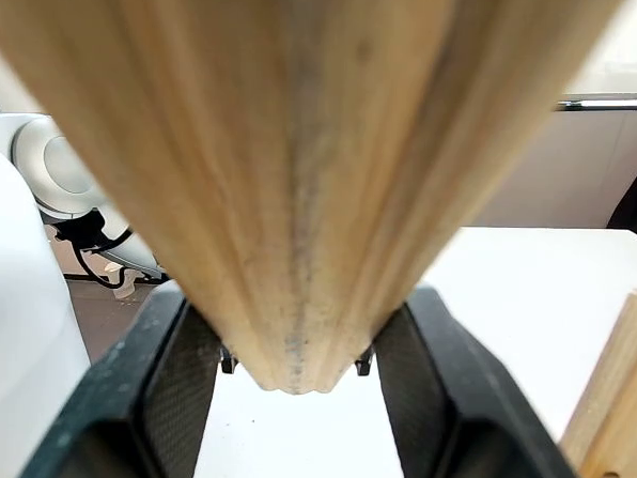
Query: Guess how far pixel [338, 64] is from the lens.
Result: about 3.6 cm
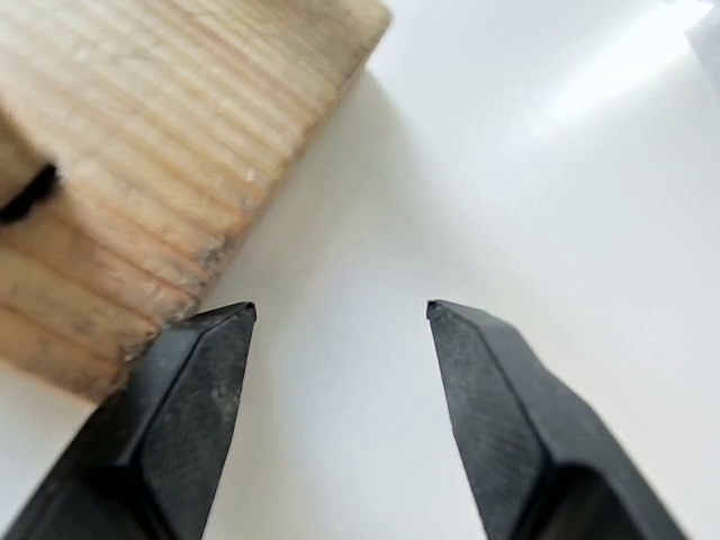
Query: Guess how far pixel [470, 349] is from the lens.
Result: about 7.4 cm
